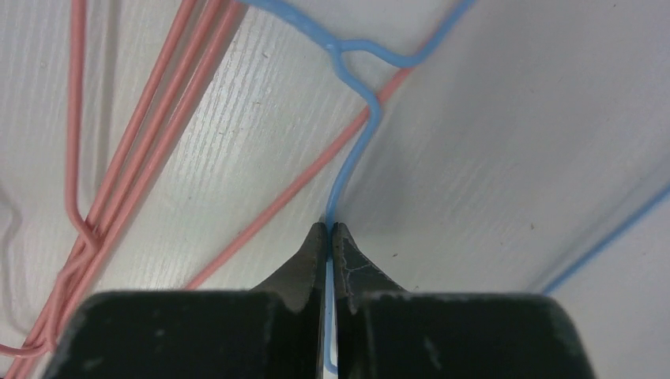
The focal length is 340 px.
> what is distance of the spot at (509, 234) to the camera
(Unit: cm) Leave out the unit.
15.0
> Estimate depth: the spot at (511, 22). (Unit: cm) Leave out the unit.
12.1
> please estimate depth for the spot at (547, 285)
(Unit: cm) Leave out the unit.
15.8
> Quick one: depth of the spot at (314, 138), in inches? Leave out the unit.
5.4
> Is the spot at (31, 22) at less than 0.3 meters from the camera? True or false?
True
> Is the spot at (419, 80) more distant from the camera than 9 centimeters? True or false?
True
